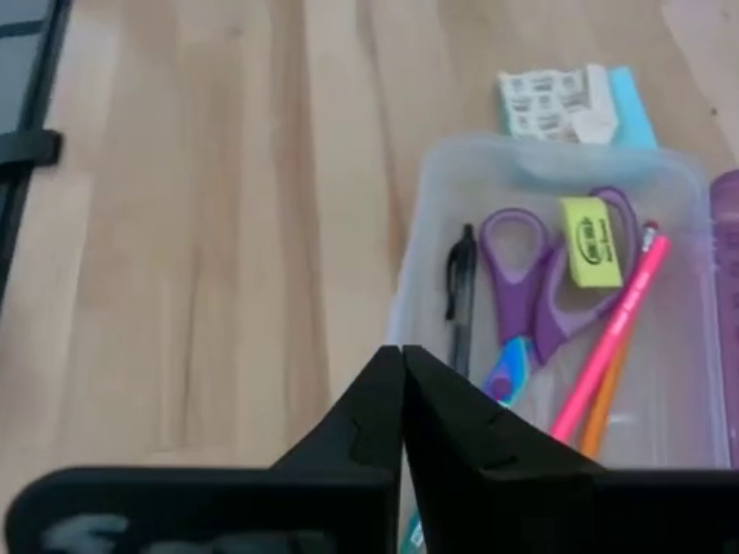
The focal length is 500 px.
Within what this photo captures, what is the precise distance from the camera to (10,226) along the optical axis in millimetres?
291

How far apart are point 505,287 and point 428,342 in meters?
0.046

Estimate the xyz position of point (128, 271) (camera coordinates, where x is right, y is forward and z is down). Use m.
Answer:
(-0.135, 0.273, -0.003)

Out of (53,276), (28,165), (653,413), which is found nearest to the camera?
(653,413)

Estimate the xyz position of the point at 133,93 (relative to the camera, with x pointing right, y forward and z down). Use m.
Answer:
(-0.161, 0.331, -0.125)

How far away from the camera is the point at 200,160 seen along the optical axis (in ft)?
0.991

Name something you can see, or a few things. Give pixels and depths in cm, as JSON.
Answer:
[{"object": "purple-handled scissors", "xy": [530, 293], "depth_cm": 24.4}, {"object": "black pen", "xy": [462, 300], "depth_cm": 24.7}, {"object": "pink-red pencil", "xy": [608, 347], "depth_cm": 22.7}]

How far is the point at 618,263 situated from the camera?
249 mm

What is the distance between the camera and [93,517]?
3.5 centimetres

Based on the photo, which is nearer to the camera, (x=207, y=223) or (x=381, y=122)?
(x=207, y=223)

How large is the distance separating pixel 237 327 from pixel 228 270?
34mm

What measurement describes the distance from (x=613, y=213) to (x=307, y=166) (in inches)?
6.66

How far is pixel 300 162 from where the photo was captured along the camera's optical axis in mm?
297

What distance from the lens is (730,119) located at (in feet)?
0.953

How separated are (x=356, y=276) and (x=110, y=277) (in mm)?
138

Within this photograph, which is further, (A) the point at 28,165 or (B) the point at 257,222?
(A) the point at 28,165

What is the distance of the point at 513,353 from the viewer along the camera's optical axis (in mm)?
231

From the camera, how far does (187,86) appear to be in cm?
32.9
